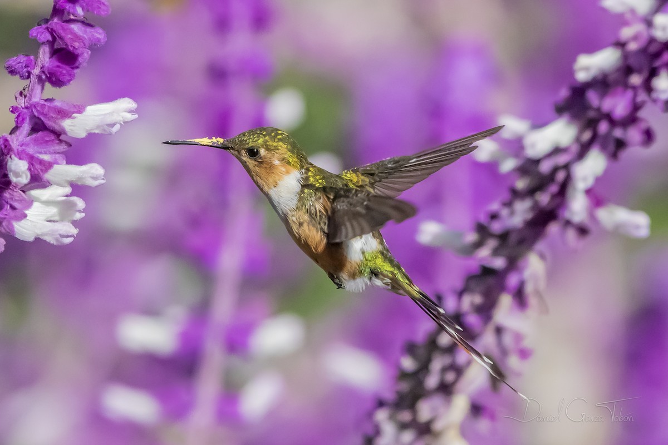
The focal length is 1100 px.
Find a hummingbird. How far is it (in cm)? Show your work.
Location: (348, 212)
Edges: (163, 143), (516, 391)
Span in the image = √((516 − 163)² + (391 − 143)²) = 431 px
Actual span ≈ 9.5 cm
Distance from the camera = focal length × actual span / span in the image = 1100 × 9.5 / 431 = 24.2 cm
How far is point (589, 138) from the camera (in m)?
0.25
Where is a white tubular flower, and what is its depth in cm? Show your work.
Location: (101, 118)
Edges: (64, 129), (136, 107)
Span in the image = √((136 − 64)² + (129 − 107)²) = 75 px
Actual span ≈ 1.5 cm
Distance from the camera = focal length × actual span / span in the image = 1100 × 1.5 / 75 = 22.0 cm
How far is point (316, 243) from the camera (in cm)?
24.6
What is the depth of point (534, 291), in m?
0.25
